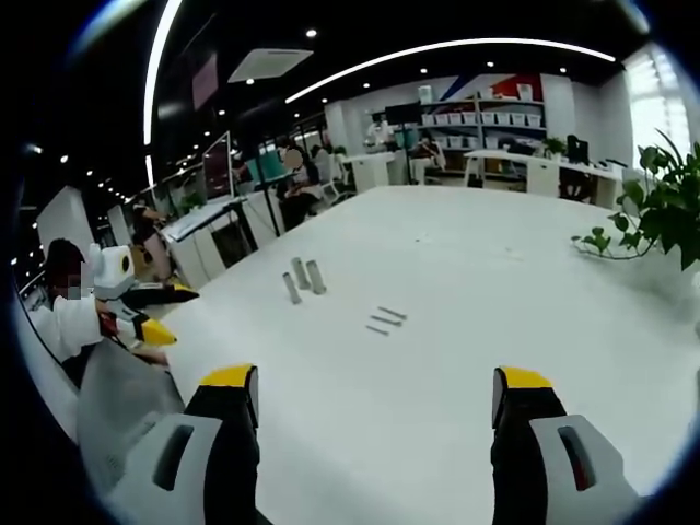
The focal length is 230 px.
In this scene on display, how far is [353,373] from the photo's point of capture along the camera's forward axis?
0.898 feet

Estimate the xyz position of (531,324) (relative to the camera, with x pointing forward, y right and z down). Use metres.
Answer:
(0.271, 0.244, 0.083)

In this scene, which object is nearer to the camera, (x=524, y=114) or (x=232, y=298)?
(x=232, y=298)

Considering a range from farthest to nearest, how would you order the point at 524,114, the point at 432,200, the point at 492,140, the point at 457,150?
the point at 457,150 → the point at 492,140 → the point at 524,114 → the point at 432,200

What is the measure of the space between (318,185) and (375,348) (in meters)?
2.575

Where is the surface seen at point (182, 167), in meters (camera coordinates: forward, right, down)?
(3.558, -3.998, -2.193)

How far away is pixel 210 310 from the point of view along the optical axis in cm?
45.1

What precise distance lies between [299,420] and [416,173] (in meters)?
4.279

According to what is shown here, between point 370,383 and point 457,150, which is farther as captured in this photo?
point 457,150

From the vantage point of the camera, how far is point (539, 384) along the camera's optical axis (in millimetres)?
74

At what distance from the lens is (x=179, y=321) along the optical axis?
0.430 metres

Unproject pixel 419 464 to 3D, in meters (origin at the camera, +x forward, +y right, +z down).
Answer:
(0.159, 0.053, 0.188)

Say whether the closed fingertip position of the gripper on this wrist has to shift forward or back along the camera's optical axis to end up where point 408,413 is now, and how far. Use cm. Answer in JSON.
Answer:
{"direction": "forward", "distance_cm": 8.7}

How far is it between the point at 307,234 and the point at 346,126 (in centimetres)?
549.5

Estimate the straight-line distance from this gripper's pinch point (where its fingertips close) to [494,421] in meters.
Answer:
0.074

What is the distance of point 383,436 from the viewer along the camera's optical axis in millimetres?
194

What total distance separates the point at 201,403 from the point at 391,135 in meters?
5.007

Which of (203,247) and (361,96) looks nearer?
(203,247)

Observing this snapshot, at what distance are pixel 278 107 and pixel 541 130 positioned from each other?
184.48 inches

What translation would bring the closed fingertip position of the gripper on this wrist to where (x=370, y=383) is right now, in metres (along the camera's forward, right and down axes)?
(0.131, 0.003, 0.077)

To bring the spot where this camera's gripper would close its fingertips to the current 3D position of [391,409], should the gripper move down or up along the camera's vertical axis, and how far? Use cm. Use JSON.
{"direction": "down", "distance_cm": 9.4}

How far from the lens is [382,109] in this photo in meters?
4.880

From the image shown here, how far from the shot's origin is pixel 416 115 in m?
3.299

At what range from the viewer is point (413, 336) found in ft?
1.014

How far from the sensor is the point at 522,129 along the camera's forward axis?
3269mm

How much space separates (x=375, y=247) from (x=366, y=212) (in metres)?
0.296

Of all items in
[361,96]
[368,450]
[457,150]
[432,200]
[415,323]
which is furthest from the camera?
[361,96]
